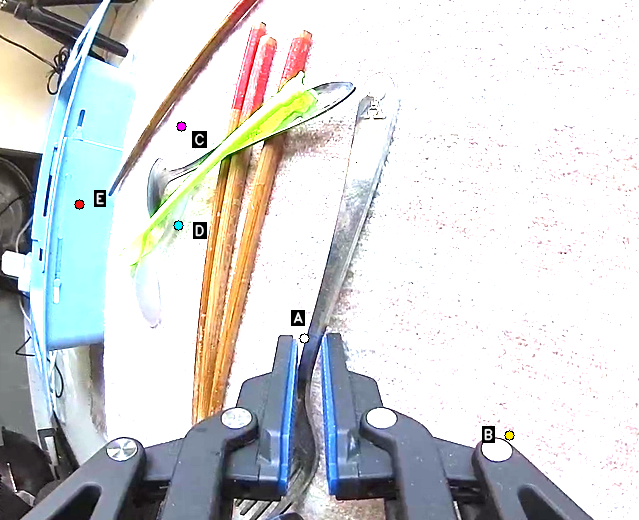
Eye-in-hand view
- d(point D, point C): 6 cm
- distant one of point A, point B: point A
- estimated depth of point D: 19 cm
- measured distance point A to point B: 8 cm
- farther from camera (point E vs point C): point E
